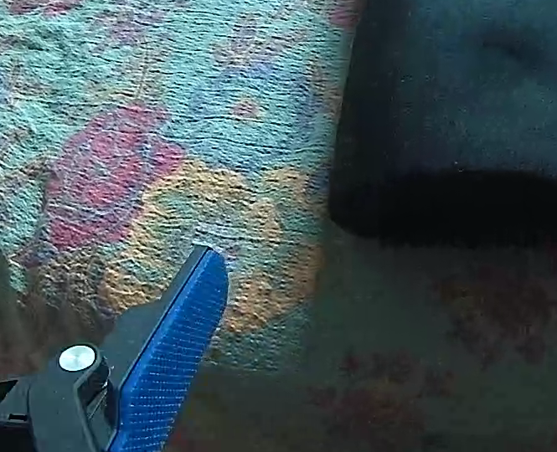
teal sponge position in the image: Can't see any teal sponge
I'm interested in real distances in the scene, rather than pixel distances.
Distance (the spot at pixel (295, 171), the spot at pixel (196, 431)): 9.9cm
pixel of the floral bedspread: (77, 23)
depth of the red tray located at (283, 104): Red tray not found
